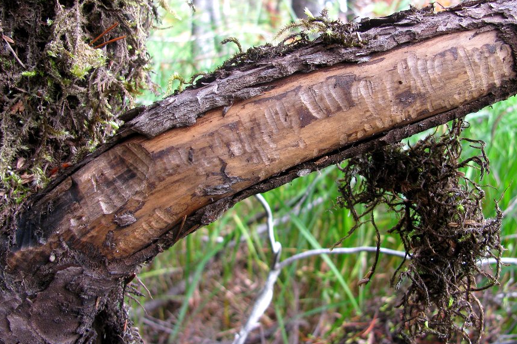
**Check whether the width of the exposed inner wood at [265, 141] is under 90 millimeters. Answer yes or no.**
yes

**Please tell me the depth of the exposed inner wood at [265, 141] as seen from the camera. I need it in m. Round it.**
Approximately 0.29 meters.

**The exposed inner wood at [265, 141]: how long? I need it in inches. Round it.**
Estimated 12 inches.

